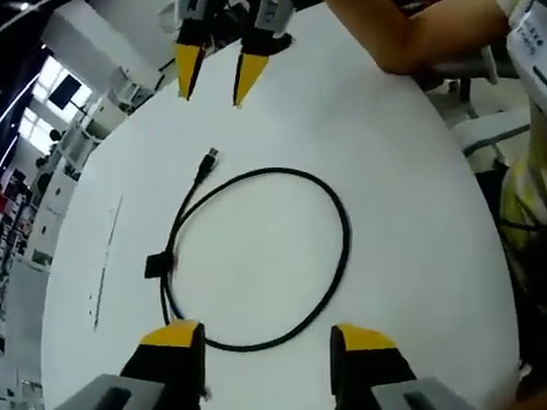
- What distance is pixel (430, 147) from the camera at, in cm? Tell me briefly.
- Close to 20.7 cm.
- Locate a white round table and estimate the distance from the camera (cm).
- (397, 152), 22.4 cm
